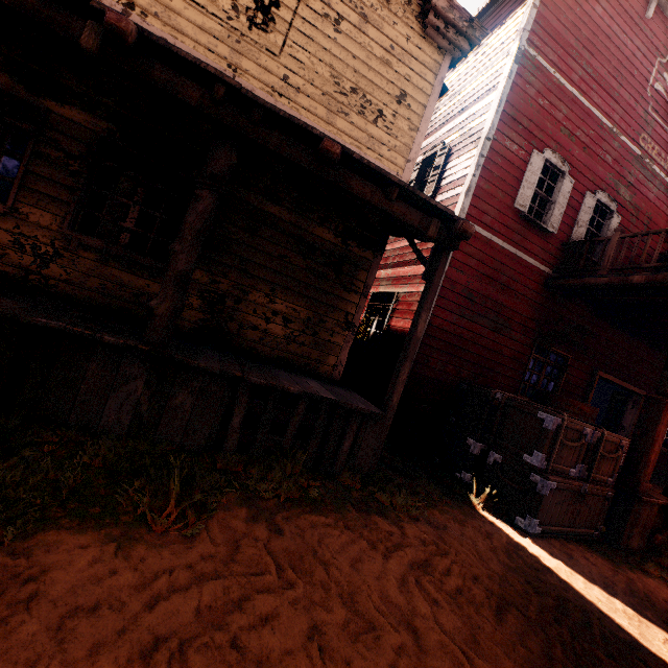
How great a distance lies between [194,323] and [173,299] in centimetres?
188

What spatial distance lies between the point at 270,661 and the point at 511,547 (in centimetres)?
371

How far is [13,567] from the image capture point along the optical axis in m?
1.81

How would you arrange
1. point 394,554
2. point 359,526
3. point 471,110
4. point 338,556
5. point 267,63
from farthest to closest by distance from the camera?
point 471,110, point 267,63, point 359,526, point 394,554, point 338,556

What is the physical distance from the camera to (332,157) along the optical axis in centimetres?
350

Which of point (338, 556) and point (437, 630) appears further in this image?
point (338, 556)

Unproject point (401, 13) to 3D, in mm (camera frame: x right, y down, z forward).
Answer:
(1214, -5788, 6023)

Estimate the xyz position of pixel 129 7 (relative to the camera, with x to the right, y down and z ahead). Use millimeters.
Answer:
(-2842, -4543, 4652)

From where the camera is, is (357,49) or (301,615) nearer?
(301,615)

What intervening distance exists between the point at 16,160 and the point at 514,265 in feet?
29.9

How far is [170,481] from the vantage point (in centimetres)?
265

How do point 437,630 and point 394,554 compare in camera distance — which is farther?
point 394,554

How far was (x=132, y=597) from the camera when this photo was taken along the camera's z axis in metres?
1.88

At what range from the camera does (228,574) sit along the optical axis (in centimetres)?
226

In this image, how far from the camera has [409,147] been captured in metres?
6.38

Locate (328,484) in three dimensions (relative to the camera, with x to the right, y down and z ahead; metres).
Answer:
(-0.07, 1.88, 4.16)

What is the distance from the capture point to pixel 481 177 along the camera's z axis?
283 inches

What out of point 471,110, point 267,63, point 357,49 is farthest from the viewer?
point 471,110

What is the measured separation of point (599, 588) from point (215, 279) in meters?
6.57

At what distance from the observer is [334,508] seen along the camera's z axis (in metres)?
3.62

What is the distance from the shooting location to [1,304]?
316cm

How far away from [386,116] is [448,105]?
425 centimetres

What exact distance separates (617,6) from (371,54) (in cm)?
707
